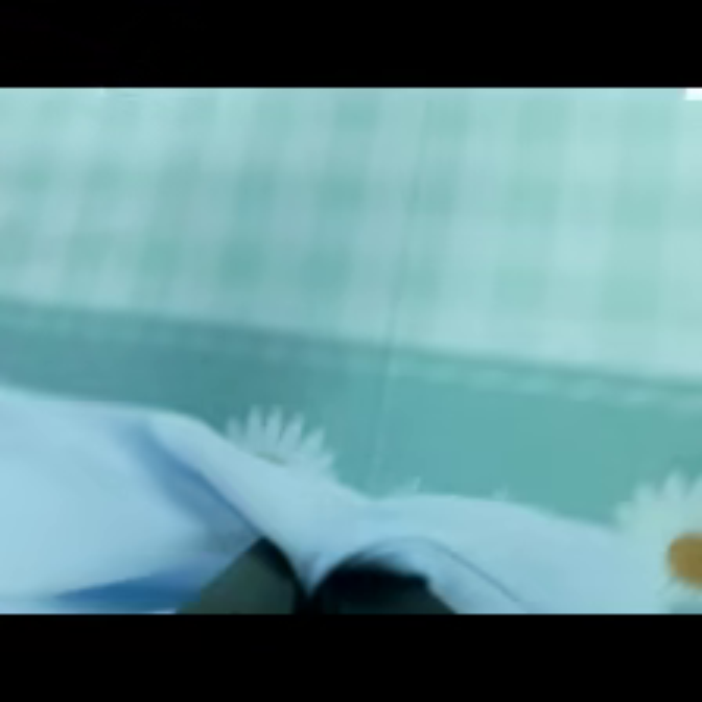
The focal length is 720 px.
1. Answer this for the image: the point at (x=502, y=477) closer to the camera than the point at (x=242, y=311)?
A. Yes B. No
A. Yes
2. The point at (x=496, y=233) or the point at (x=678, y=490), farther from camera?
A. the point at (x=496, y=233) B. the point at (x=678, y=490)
A. the point at (x=496, y=233)
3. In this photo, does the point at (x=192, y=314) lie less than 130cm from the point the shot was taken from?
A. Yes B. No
A. Yes
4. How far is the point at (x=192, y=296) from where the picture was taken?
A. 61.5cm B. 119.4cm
A. 61.5cm
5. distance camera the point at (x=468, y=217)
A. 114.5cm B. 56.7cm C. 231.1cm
B. 56.7cm
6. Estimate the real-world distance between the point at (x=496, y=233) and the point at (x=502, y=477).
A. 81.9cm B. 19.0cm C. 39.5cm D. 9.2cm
B. 19.0cm
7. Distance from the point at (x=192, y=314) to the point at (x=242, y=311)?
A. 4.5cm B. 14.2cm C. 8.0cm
A. 4.5cm
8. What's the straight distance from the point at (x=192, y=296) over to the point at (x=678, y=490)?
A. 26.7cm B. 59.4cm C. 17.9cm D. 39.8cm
D. 39.8cm
